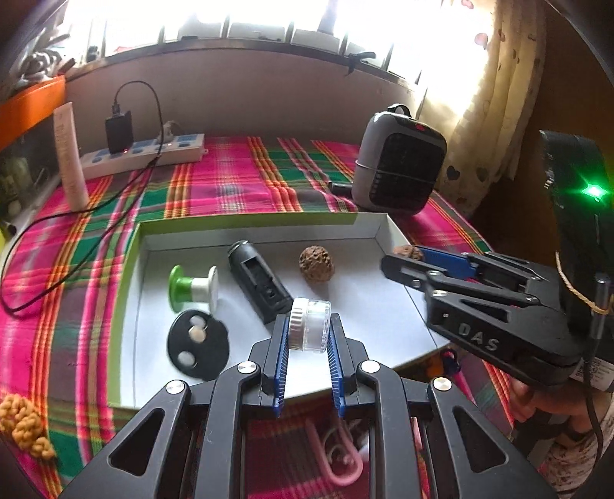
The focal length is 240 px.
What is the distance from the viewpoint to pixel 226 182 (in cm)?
28.6

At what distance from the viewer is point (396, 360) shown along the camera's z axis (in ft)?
0.529

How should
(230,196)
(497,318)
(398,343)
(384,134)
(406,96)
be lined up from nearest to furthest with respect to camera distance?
1. (497,318)
2. (398,343)
3. (384,134)
4. (230,196)
5. (406,96)

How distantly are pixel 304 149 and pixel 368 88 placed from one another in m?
0.277

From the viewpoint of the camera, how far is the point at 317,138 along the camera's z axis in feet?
1.724

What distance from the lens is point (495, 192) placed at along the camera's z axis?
0.729 meters

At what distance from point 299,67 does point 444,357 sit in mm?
565

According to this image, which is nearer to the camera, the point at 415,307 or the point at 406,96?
the point at 415,307

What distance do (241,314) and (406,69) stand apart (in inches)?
29.34

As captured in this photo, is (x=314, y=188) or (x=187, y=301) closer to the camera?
(x=187, y=301)

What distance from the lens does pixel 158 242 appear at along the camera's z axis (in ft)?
0.582

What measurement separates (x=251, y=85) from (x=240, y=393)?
53.0cm

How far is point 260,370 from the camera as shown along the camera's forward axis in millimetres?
77

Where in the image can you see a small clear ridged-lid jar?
[310, 324]

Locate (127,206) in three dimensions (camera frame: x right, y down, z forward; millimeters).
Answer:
(-214, -65, 219)

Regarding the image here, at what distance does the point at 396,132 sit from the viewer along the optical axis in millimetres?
221

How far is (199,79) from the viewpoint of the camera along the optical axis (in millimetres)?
336

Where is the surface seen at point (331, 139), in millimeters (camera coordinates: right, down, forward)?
(62, -308, 540)
